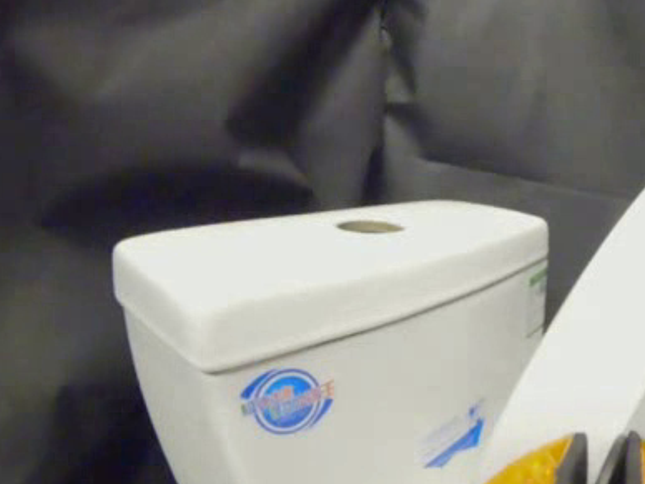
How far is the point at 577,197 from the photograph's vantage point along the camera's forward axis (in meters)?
0.523

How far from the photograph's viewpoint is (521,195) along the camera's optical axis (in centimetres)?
56.0

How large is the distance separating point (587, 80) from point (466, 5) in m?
0.177

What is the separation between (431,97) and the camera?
23.52 inches

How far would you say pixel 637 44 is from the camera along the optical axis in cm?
45.1

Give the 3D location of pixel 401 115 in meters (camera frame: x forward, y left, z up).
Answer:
(0.632, -0.087, 0.169)

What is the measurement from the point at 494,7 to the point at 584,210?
0.926 feet

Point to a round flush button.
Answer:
(368,227)

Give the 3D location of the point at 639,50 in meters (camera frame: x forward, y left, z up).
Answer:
(0.452, -0.300, 0.231)

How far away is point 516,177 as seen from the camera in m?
0.559

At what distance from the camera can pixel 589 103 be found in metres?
0.496

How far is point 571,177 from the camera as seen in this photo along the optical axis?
1.718 ft

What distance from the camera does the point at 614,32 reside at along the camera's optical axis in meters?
0.463
